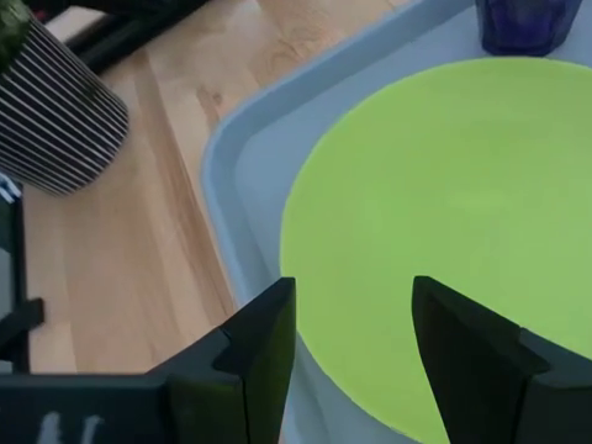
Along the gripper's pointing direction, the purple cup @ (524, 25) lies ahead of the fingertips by 7.8 in.
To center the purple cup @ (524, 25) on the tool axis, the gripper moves 5.1 in to the right and 3.4 in up.
